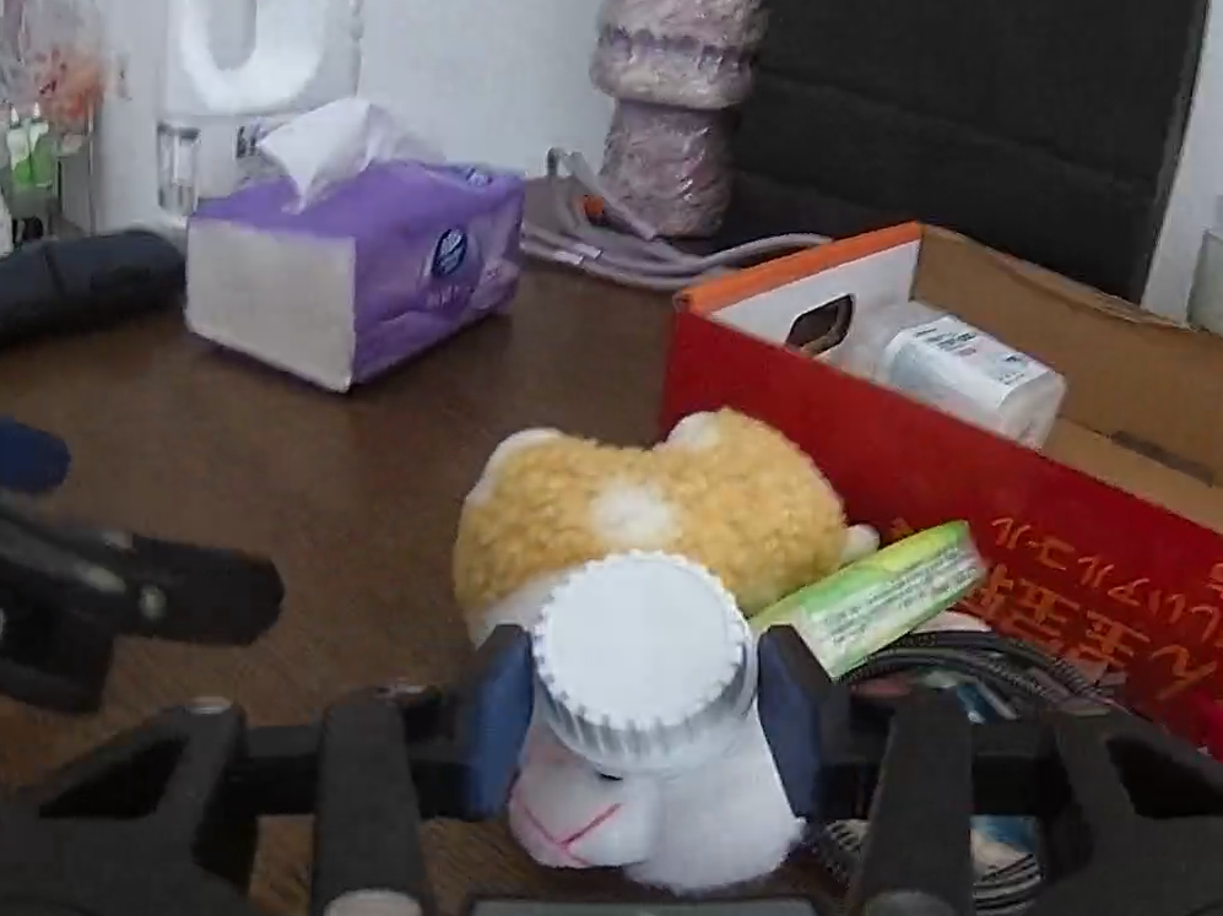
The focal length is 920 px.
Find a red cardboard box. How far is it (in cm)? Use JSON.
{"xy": [1196, 590], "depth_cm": 20.6}
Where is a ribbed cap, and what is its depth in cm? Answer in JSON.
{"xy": [644, 657], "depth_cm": 12.9}
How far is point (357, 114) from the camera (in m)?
0.358
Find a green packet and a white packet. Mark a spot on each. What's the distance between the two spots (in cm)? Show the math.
Green packet: pixel (877, 590), depth ≈ 20.4 cm
White packet: pixel (963, 363), depth ≈ 35.5 cm
Difference across the image ≈ 9.9 cm
Depth difference = 35.5 - 20.4 = 15.1 cm
Straight-line distance = √(difference across the image² + depth difference²) = √(9.9² + 15.1²) = 18.1 cm
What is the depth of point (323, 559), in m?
0.259
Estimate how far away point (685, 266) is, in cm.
51.2
